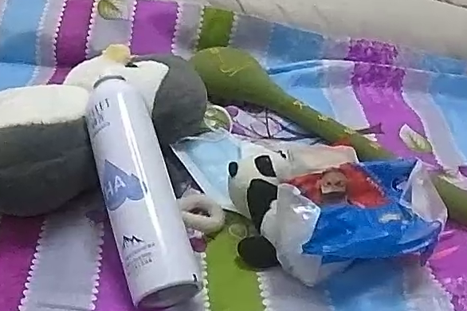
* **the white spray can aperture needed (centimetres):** 6
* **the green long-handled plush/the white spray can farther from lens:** green long-handled plush
